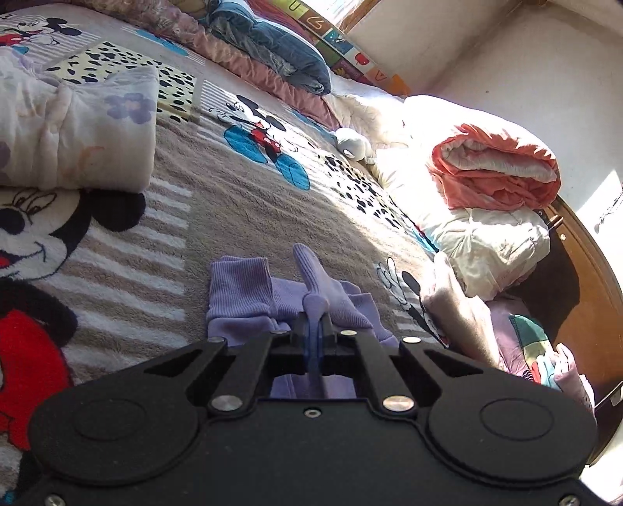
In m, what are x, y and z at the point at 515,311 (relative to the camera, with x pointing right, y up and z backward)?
(0.660, -0.196, -0.768)

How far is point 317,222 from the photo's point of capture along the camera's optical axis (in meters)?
0.429

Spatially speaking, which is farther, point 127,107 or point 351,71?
point 351,71

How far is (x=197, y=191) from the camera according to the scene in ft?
0.922

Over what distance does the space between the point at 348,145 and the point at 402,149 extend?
0.245 metres

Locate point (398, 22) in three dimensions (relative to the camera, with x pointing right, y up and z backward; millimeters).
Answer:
(481, 1299, -1216)

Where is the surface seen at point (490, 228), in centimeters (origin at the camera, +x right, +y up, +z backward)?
(52.6, 6.7, -74.9)

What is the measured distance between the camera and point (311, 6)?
1.077m

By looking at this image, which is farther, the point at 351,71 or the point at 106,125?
the point at 351,71

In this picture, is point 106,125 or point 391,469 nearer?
point 391,469

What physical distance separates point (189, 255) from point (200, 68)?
0.658 metres

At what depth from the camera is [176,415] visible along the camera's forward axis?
0.051 m

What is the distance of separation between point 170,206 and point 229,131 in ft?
0.856

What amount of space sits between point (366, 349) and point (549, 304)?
1158 mm

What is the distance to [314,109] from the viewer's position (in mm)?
1011

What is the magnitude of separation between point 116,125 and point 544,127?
1692 millimetres

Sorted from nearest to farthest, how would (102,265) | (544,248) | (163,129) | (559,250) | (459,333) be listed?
(102,265), (163,129), (459,333), (544,248), (559,250)

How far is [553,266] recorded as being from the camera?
86.2cm

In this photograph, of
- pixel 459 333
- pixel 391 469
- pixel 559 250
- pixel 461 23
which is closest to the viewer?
pixel 391 469

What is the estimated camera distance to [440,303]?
469 mm

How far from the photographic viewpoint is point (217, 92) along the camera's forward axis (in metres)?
0.562

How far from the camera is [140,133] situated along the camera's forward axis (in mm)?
198

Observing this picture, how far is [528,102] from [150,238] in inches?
70.53
